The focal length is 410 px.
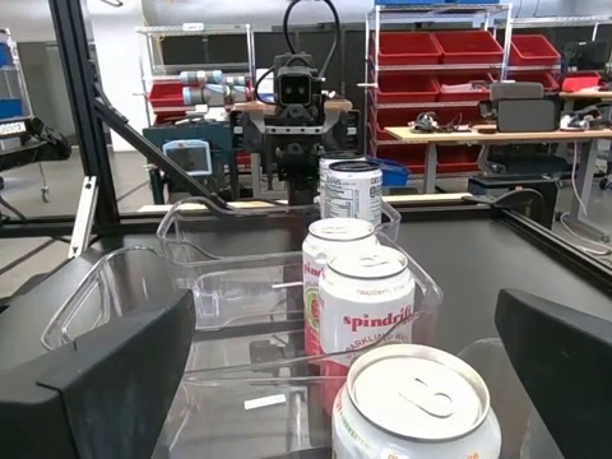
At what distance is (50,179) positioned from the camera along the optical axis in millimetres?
3736

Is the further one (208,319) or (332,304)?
(208,319)

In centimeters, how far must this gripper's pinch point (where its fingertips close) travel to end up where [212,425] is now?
25.2

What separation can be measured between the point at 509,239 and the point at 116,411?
0.697 meters

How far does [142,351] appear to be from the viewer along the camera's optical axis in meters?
0.079

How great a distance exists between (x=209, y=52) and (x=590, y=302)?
3.790 meters

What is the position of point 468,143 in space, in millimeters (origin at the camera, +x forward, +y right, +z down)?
(2054, 812, -430)

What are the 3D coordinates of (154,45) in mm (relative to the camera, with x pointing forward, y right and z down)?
(3761, -1383, -1685)

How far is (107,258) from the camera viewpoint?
0.347 m

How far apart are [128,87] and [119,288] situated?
4320 millimetres

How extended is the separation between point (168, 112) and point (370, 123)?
1.383 metres

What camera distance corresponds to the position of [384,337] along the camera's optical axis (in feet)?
0.866

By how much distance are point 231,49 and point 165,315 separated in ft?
13.019

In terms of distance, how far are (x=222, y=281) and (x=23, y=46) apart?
4563 millimetres

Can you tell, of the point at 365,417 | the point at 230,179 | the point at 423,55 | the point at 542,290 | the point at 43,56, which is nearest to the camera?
the point at 365,417

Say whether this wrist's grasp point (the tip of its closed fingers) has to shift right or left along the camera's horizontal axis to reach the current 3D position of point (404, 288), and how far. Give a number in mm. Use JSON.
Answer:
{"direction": "right", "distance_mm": 53}

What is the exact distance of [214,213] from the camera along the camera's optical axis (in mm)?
758

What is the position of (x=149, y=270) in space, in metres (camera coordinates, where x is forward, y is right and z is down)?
(0.399, -0.152, 0.040)

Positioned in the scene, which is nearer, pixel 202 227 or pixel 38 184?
pixel 202 227

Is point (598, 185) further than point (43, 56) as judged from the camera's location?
No

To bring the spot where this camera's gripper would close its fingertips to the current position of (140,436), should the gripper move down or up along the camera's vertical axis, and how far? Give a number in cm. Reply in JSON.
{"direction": "down", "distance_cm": 2.1}

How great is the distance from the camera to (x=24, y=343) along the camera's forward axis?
41.5 cm

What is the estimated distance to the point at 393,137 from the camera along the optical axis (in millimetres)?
2280

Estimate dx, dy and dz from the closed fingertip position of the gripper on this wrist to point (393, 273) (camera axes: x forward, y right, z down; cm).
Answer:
(15.7, 4.5, 0.9)

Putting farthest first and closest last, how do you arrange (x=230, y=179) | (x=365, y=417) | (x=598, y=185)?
1. (x=598, y=185)
2. (x=230, y=179)
3. (x=365, y=417)

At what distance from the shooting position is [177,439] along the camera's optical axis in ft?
0.978

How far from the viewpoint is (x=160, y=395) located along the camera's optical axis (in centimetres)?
8.6
